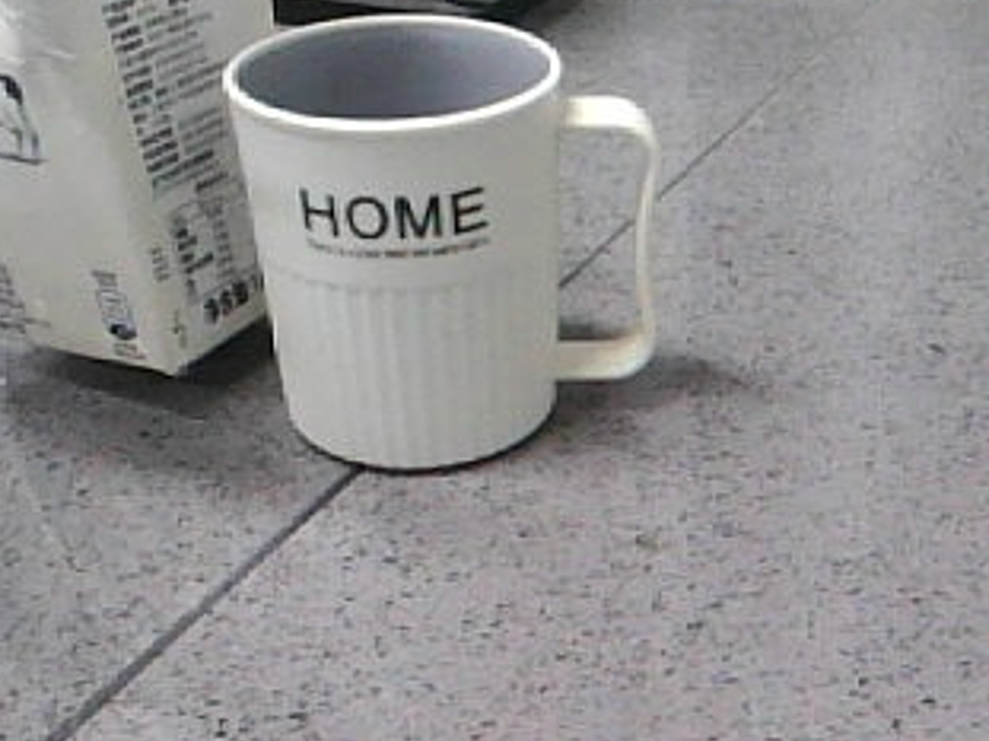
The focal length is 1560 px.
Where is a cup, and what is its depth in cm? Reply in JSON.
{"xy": [395, 135], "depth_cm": 35.5}
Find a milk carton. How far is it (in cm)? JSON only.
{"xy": [71, 55], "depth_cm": 37.0}
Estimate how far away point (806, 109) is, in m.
0.628
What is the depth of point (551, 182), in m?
0.391
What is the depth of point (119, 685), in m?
0.348
